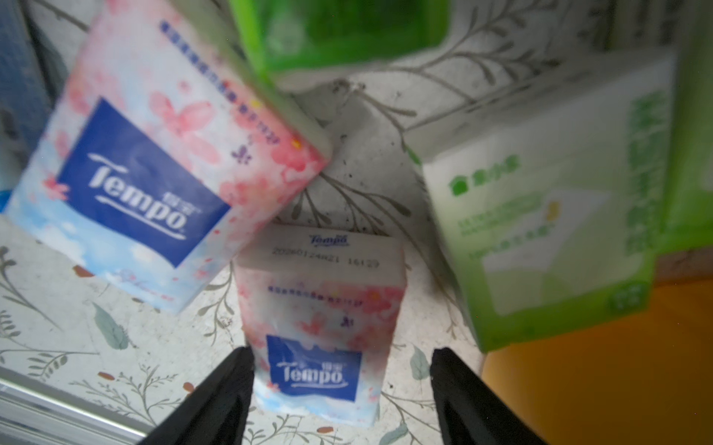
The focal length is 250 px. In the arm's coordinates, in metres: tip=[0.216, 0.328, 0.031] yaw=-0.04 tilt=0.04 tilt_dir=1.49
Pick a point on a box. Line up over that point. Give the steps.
Box: pixel (320, 282)
Where the gripper would land: (347, 360)
Offset right in the picture ~ -0.009 m
Offset up in the picture ~ 0.038 m
Picture right, in the arm's axes = (cos(yaw), sin(yaw)) = (cos(-0.04), sin(-0.04)) = (0.999, -0.040)
Picture up, in the arm's axes = (-sin(yaw), cos(yaw)) = (0.040, 0.999)
Move = offset right * picture right + offset up * picture up = -0.009 * (0.999, -0.040) + 0.038 * (0.040, 0.999) = (-0.007, 0.038) m
Target = tip + move = (0.216, 0.328) + (-0.007, 0.038) = (0.209, 0.366) m
Distance to move = sqrt((-0.007)**2 + 0.038**2) = 0.039 m
Lined up already (within 0.02 m)? 0.039 >= 0.02, so no
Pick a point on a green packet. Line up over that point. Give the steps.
Green packet: pixel (540, 165)
Where the gripper would land: (347, 360)
Offset right in the picture ~ 0.047 m
Offset up in the picture ~ 0.072 m
Picture right, in the arm's axes = (cos(yaw), sin(yaw)) = (cos(-0.04), sin(-0.04)) = (0.999, -0.040)
Picture up, in the arm's axes = (-sin(yaw), cos(yaw)) = (0.040, 0.999)
Move = offset right * picture right + offset up * picture up = 0.047 * (0.999, -0.040) + 0.072 * (0.040, 0.999) = (0.050, 0.070) m
Target = tip + move = (0.216, 0.328) + (0.050, 0.070) = (0.266, 0.398) m
Distance to move = sqrt(0.050**2 + 0.070**2) = 0.086 m
Lined up already (within 0.02 m)? 0.086 >= 0.02, so no
